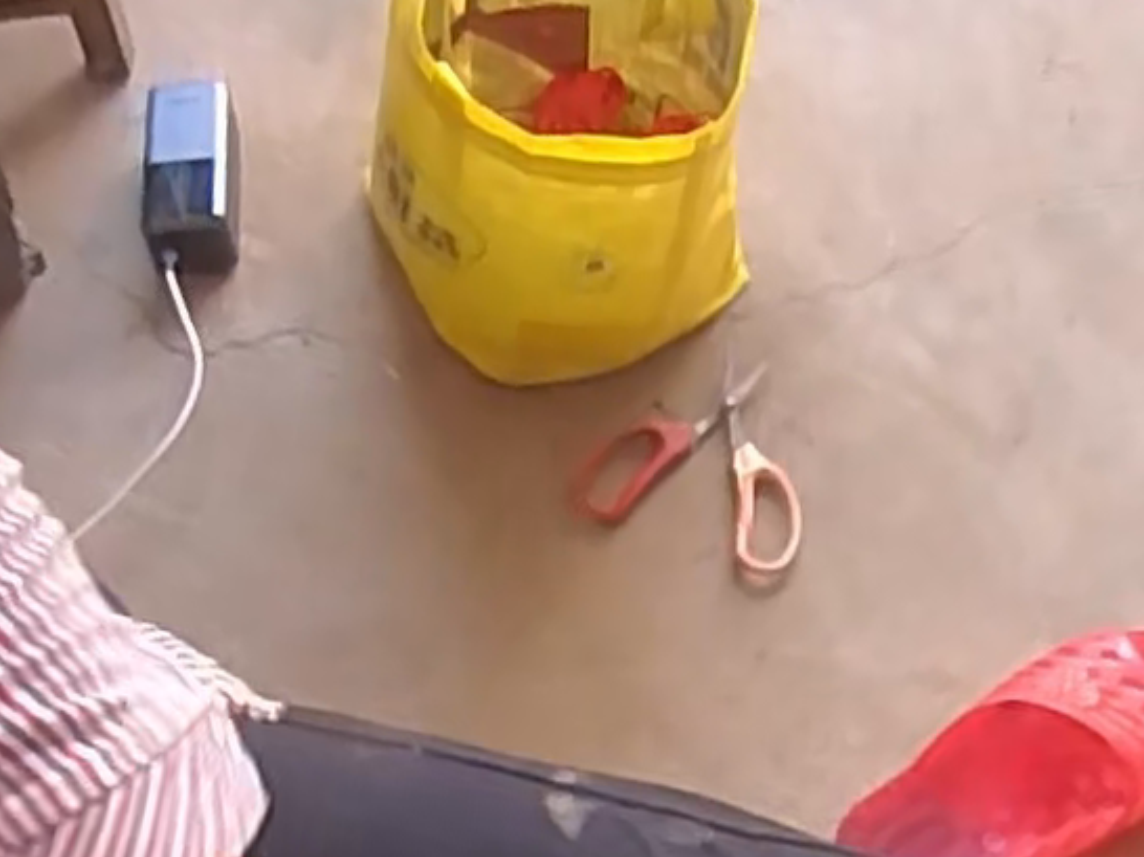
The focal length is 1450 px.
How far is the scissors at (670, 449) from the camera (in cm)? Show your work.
Opposite edges: (576, 506), (802, 504)
Actual size parallel to the image plane ≈ 13.7 cm
Apparent size = √((802 - 576)² + (506 - 504)²) = 226 px
Depth = focal length × actual size / apparent size = 1450 × 13.7 / 226 = 87.9 cm
